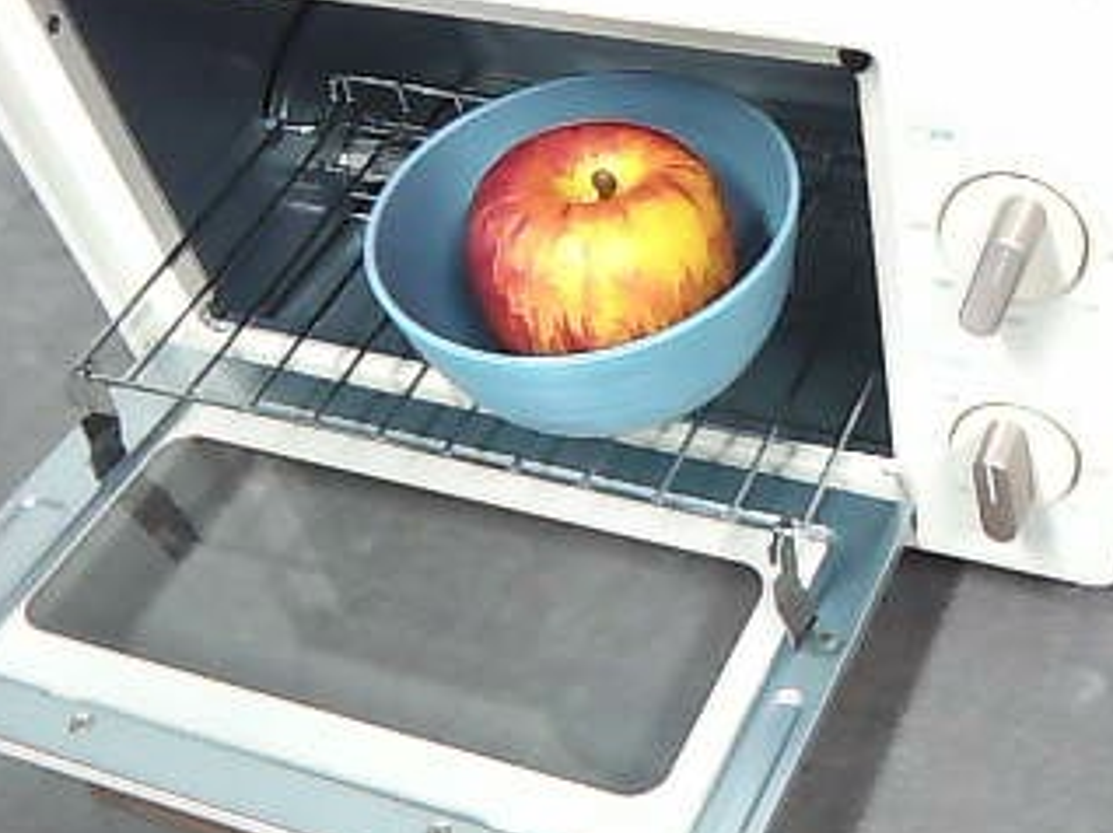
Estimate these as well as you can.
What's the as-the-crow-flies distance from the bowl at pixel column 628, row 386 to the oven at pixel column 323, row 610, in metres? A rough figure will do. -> About 0.19 metres, straight-line.
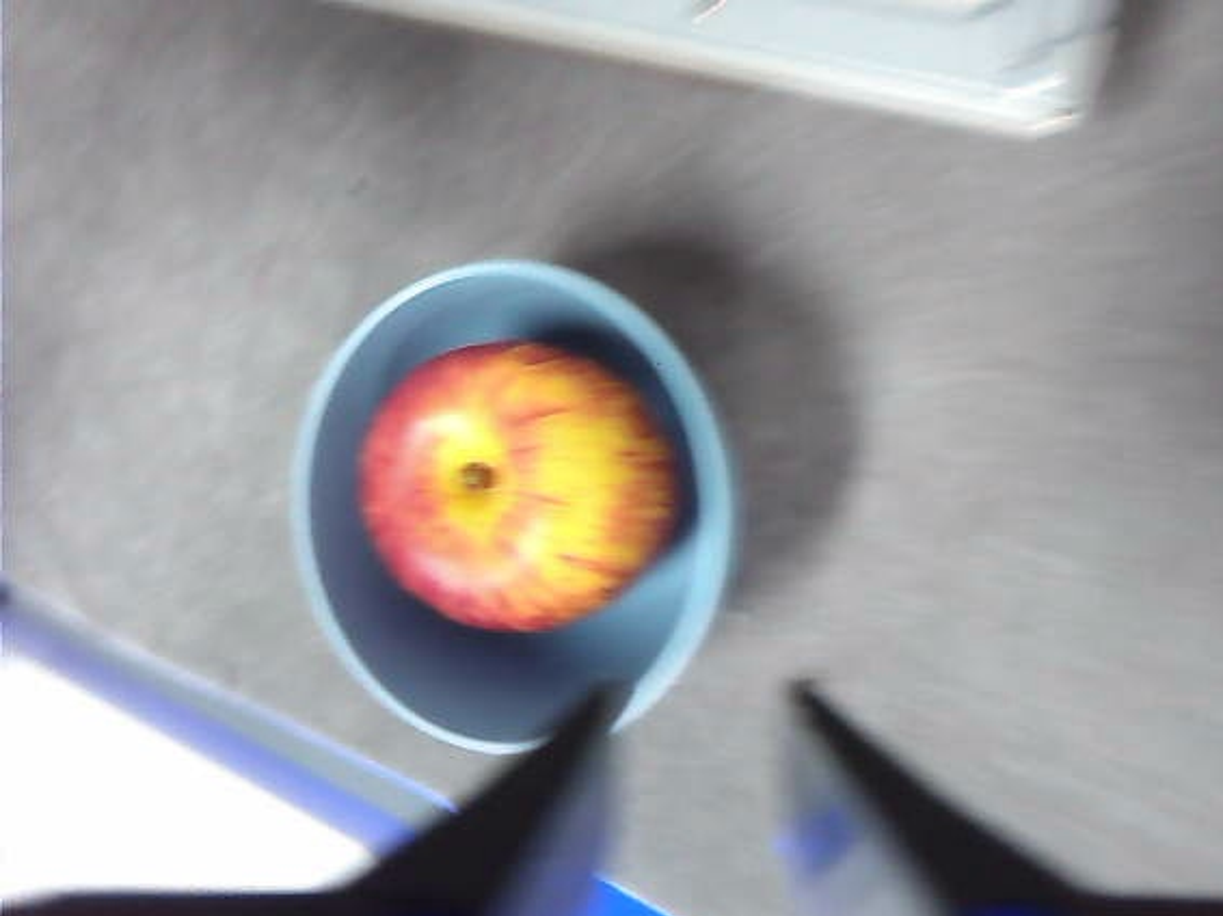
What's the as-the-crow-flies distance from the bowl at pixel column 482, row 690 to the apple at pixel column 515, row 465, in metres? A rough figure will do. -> About 0.07 metres, straight-line.
